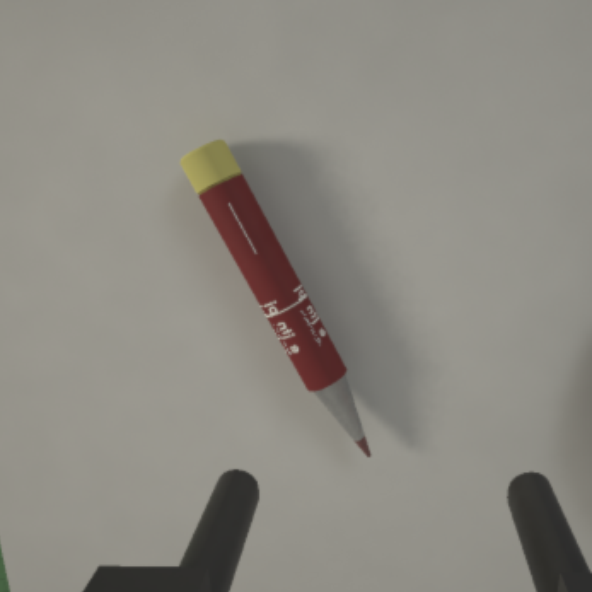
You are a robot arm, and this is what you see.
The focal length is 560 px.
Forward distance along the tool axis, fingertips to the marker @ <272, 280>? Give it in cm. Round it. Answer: 8 cm.
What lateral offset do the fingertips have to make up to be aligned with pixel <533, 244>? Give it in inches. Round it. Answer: I'd say 2 in to the right.
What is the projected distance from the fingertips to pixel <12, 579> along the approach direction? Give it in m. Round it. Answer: 0.10 m ahead.
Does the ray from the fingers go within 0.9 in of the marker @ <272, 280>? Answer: No.
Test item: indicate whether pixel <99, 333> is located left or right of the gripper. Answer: Left, I think.
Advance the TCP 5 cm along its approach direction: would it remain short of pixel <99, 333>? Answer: Yes.
